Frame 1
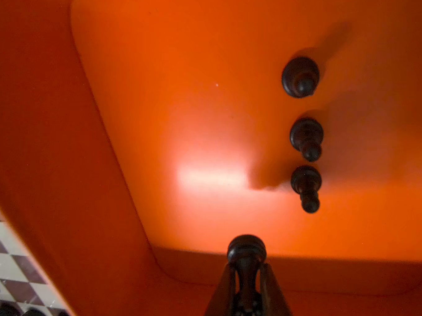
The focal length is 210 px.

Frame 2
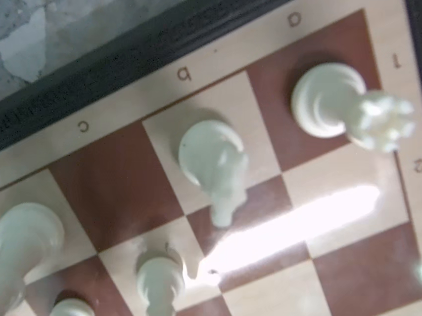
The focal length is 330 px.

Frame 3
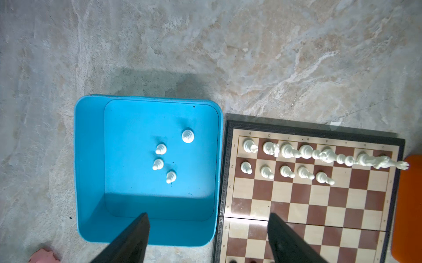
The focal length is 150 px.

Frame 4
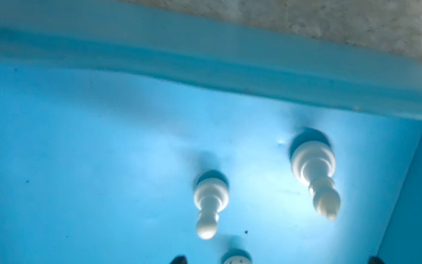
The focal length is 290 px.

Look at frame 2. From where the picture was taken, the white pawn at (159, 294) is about 9.9 cm away.
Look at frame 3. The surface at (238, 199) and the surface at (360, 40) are 30.7 cm apart.
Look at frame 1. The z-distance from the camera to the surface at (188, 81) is 10.3 cm.
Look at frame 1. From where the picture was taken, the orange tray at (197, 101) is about 10.6 cm away.
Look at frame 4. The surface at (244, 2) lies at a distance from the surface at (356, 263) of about 13.6 cm.
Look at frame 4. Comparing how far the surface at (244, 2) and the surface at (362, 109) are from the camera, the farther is the surface at (244, 2).
